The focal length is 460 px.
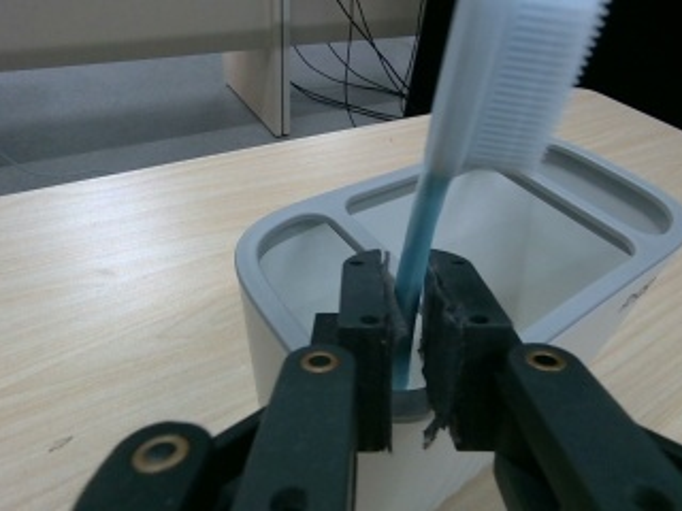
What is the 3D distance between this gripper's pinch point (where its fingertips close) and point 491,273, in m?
0.100

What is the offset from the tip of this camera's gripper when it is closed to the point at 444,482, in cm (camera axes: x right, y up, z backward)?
(1.9, -7.0, -4.2)

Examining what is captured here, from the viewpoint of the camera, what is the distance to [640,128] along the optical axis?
47.0 cm

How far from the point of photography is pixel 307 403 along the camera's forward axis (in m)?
0.061

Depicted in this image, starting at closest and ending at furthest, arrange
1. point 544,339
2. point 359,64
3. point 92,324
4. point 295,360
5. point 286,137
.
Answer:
point 295,360 → point 544,339 → point 92,324 → point 286,137 → point 359,64

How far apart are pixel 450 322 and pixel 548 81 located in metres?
0.042

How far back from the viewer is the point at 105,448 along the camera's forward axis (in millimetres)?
194

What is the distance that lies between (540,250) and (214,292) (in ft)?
0.572

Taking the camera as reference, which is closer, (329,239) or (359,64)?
(329,239)

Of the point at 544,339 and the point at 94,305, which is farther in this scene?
the point at 94,305

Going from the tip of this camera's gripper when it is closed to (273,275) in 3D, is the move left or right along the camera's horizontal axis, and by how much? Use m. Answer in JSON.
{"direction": "left", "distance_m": 0.036}

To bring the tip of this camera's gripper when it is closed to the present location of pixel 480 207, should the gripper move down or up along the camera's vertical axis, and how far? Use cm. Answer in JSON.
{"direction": "up", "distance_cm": 2.7}

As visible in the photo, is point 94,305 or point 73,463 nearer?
point 73,463

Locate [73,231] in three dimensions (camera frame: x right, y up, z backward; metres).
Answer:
(-0.167, 0.015, -0.296)

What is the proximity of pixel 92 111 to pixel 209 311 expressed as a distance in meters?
1.853

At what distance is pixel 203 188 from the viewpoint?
0.341 metres

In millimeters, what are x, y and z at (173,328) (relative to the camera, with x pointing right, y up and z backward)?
(-86, -38, -242)

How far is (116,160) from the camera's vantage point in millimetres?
1550

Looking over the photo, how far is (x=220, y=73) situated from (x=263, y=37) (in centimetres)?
77.8

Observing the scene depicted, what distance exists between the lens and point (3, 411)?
0.203m

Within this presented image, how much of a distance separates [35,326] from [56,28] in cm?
126.5

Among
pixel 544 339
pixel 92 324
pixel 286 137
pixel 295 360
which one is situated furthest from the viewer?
pixel 286 137

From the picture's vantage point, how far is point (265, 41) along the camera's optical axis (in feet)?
4.709

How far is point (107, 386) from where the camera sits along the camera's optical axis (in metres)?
0.215

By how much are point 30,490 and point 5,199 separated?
0.702 feet

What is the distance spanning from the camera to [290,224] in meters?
0.139

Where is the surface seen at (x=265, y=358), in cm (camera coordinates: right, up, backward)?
(-2.0, -2.7, -12.3)
